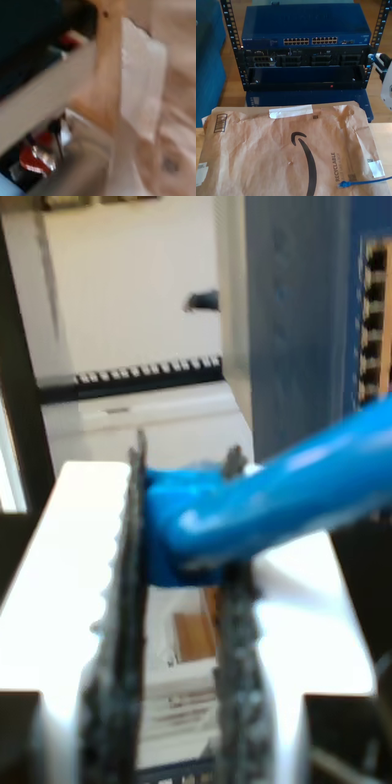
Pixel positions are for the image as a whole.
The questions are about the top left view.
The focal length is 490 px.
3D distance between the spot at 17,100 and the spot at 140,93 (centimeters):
13
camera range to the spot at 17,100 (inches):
20
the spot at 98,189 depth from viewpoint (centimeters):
67
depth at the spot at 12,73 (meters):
0.52
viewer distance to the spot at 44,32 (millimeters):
528
